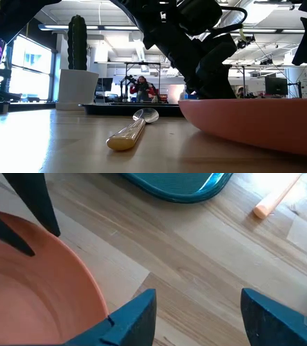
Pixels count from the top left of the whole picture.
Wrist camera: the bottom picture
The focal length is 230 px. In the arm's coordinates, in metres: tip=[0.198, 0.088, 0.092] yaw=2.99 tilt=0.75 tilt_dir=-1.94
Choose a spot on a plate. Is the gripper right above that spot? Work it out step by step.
Plate: pixel (16, 286)
Where the gripper would land: (167, 320)
Offset right in the picture ≈ -0.132 m
Offset up in the picture ≈ 0.023 m
Picture right, in the arm's axes = (cos(yaw), sin(yaw)) = (cos(2.99), sin(2.99)) = (-0.989, 0.151)
Picture up, in the arm's axes = (-sin(yaw), cos(yaw)) = (-0.151, -0.989)
Move = offset right × picture right + offset up × picture up = -0.132 × (-0.989, 0.151) + 0.023 × (-0.151, -0.989) = (0.127, -0.043) m
New position = tip + move = (0.198, 0.088) + (0.127, -0.043) = (0.325, 0.045) m
Length of the move = √(0.127² + (-0.043)²) = 0.134 m
Lined up (within 0.02 m)? 0.134 ≥ 0.02, so no
